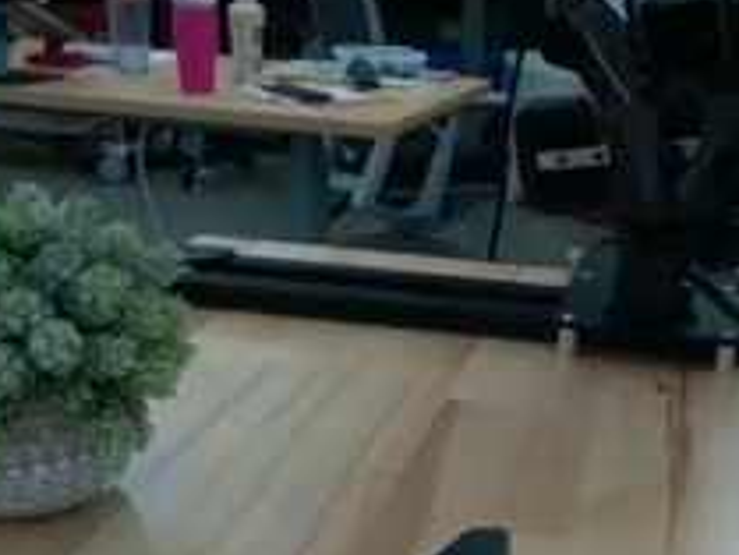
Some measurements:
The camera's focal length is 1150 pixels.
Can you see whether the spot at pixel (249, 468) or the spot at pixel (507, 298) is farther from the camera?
The spot at pixel (507, 298)
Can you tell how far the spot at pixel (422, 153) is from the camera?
138 inches
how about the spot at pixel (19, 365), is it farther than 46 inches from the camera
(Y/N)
N
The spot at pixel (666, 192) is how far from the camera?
23 inches
